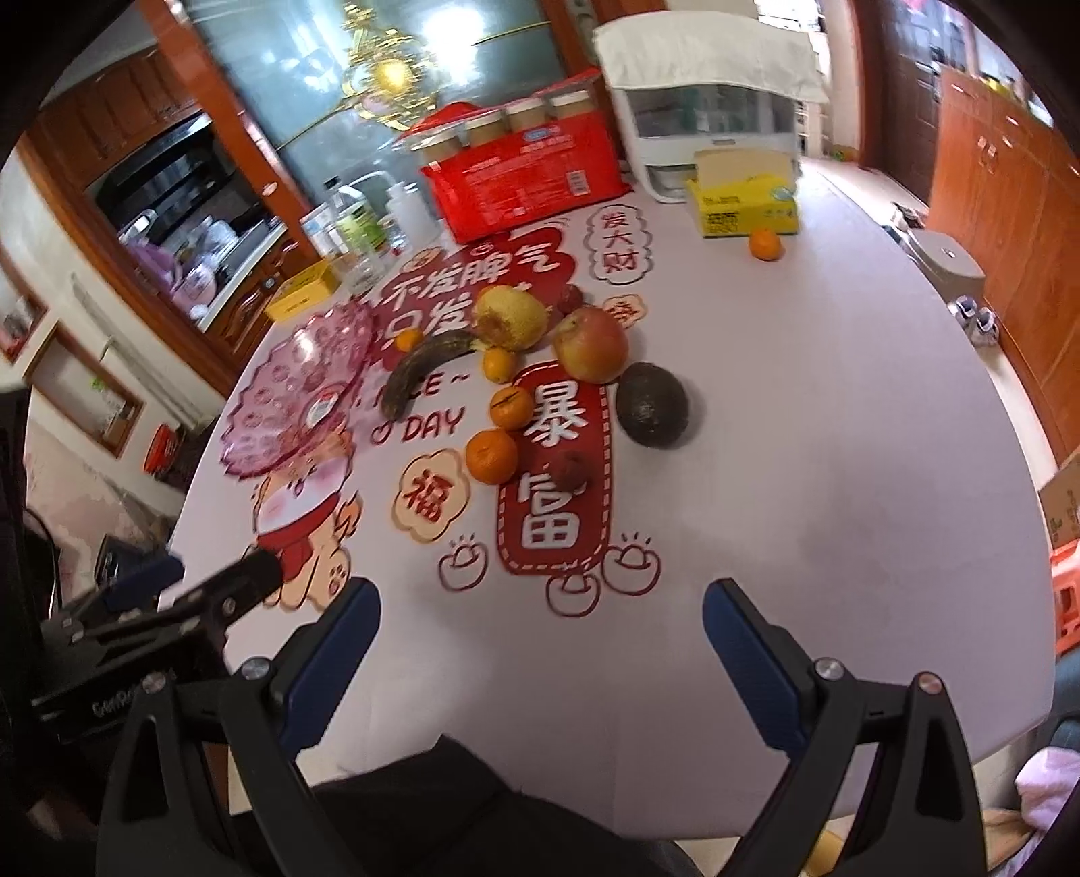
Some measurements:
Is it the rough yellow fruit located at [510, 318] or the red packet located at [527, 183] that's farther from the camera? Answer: red packet
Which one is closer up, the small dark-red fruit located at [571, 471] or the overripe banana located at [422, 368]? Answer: small dark-red fruit
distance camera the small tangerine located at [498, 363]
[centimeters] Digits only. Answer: 38.8
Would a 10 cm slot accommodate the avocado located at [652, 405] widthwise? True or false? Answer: true
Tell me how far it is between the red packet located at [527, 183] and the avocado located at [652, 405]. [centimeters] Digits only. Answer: 45.2
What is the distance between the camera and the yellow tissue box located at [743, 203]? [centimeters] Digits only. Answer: 38.3
